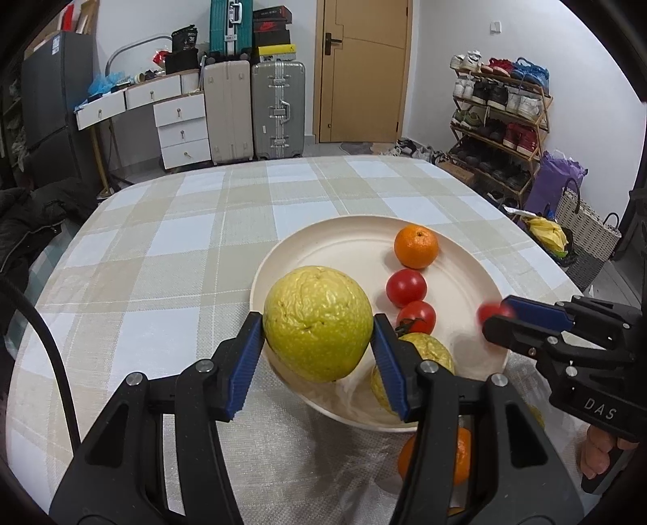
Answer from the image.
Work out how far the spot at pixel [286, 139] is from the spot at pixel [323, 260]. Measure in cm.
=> About 176.0 cm apart.
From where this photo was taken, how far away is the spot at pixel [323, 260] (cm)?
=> 25.8 cm.
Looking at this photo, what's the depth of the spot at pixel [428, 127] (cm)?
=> 224.0 cm or so.
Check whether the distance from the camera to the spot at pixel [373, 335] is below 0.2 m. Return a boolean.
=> True
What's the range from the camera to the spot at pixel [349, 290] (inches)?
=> Depth: 4.3 in.
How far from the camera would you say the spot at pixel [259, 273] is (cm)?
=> 20.2 cm from the camera.
